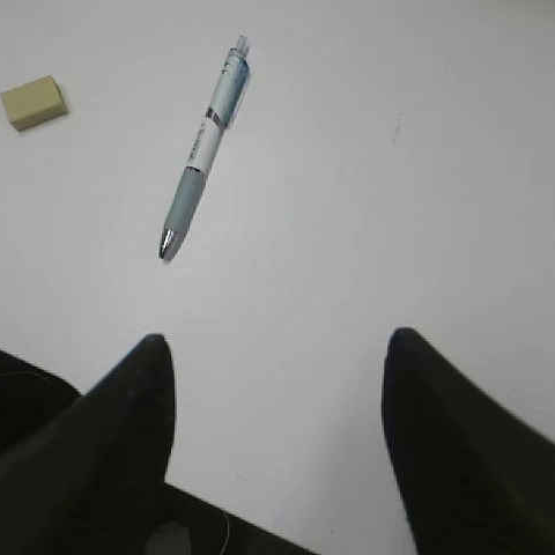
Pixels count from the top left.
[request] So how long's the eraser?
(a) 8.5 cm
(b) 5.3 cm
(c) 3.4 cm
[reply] c
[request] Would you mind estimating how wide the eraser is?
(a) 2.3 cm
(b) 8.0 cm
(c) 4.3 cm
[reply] a
